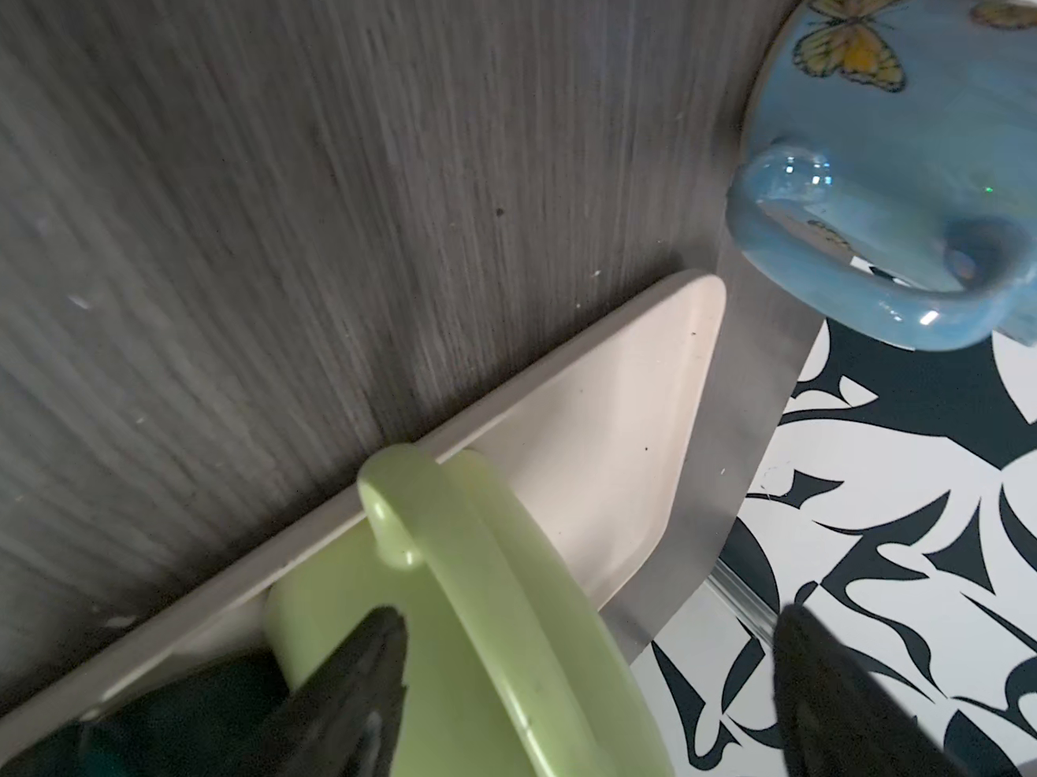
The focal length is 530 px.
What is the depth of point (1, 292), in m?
0.081
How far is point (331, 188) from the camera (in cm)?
10.7
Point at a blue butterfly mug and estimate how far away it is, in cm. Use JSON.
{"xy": [994, 154], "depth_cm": 14.4}
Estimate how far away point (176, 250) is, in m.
0.094
